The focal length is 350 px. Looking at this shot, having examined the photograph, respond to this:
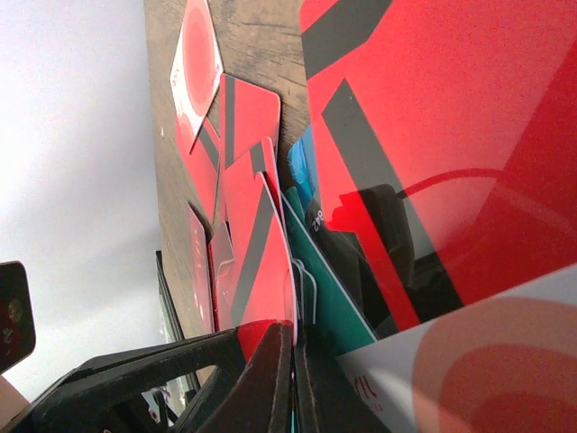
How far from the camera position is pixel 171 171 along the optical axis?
28.4 cm

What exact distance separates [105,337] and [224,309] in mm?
481

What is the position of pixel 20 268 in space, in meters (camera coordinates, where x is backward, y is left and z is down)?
(-0.157, 0.120, 0.023)

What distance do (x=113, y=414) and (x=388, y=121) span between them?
159mm

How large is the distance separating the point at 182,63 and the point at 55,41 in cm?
21.4

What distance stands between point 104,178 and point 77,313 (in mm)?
228

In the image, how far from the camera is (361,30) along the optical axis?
0.214 ft

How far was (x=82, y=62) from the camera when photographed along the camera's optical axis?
1.116 ft

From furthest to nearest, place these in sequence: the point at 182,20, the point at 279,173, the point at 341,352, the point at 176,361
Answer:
the point at 182,20 > the point at 176,361 > the point at 279,173 > the point at 341,352

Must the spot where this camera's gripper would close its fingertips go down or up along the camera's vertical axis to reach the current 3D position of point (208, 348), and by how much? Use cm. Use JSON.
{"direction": "down", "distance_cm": 2.3}

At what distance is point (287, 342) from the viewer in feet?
0.266

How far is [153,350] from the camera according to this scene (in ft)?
0.521

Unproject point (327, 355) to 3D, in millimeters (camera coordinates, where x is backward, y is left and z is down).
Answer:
(-72, -8, 29)

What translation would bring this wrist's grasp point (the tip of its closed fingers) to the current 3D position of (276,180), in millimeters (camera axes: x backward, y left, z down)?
(-9, 5, -45)

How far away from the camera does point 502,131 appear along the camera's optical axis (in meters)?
0.045

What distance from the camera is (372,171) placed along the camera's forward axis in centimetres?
6.8

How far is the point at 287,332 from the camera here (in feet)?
0.286

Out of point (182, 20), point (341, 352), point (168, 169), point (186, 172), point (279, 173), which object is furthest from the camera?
point (168, 169)

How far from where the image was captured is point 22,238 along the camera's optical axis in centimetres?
41.1

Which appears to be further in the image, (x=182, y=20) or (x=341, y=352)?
(x=182, y=20)

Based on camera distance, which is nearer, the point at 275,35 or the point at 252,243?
the point at 275,35

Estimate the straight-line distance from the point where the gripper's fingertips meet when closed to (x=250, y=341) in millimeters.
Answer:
56

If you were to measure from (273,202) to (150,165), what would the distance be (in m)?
0.365

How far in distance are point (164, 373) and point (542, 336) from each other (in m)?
0.139

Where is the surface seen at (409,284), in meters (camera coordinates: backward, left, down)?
(-0.064, -0.022, 0.012)

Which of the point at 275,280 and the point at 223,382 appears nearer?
the point at 275,280

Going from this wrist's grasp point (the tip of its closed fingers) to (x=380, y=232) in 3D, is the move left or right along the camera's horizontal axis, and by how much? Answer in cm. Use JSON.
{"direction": "right", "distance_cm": 1.7}
